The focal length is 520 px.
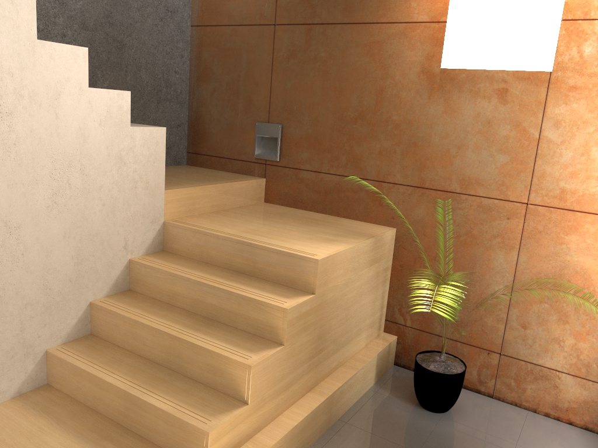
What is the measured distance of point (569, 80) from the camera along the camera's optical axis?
270 centimetres

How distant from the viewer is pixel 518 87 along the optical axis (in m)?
2.84

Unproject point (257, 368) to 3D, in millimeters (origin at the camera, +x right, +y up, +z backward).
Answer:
(-175, -618, -2205)

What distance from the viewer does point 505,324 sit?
306cm

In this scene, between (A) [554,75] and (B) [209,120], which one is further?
(B) [209,120]

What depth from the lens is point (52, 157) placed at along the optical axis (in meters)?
2.36

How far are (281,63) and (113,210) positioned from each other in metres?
1.63

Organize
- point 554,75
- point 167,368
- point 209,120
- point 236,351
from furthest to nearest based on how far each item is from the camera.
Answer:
1. point 209,120
2. point 554,75
3. point 167,368
4. point 236,351

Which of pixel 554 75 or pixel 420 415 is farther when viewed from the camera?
pixel 420 415

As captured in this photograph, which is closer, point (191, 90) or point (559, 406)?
point (559, 406)

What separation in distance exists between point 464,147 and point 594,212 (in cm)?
77

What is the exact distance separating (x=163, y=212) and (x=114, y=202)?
36 centimetres

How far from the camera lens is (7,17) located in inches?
82.3

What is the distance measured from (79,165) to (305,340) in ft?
4.54

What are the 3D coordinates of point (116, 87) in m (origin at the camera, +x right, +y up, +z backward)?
(-1.24, 0.93, -3.53)

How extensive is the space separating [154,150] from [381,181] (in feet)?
4.65

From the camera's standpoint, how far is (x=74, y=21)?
10.5 ft

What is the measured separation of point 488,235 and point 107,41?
271 cm

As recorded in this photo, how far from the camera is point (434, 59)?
306 cm

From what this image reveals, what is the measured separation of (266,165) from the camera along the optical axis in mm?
3804

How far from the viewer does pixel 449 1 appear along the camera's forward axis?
2.96m

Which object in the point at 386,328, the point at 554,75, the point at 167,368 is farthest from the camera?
the point at 386,328

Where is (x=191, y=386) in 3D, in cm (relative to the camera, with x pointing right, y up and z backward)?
(-48, -72, -230)
